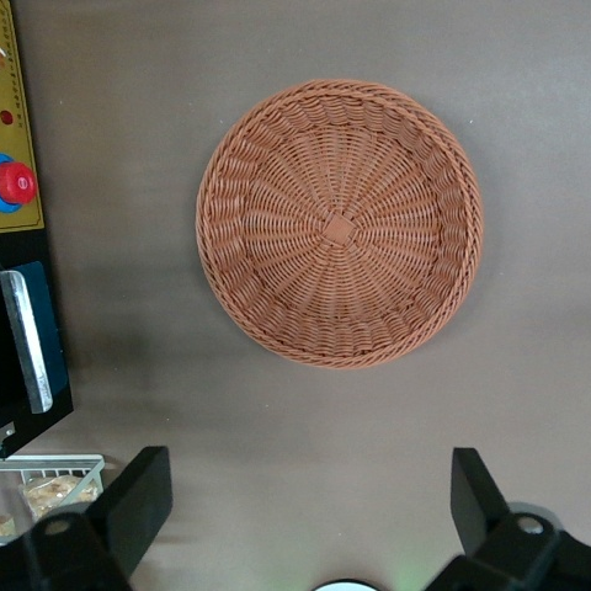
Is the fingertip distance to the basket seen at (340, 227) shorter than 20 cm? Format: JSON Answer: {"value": false}
